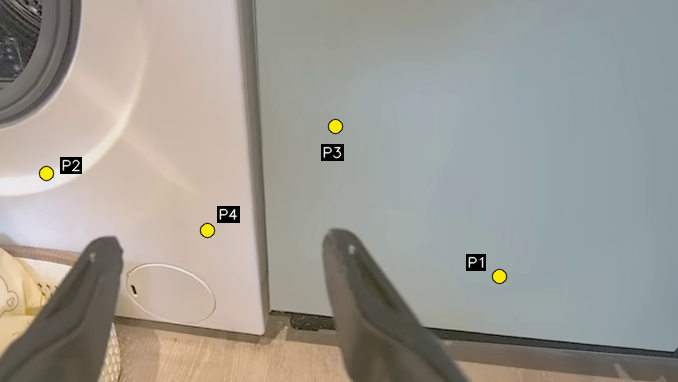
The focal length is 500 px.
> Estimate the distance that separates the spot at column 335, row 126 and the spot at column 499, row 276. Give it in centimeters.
~22.6 cm
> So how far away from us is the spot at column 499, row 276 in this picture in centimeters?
~50.6 cm
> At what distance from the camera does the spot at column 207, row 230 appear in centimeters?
~48.0 cm
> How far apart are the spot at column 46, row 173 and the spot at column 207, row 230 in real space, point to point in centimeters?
~17.9 cm
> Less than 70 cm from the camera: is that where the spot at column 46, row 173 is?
Yep
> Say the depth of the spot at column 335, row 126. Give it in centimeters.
~39.9 cm
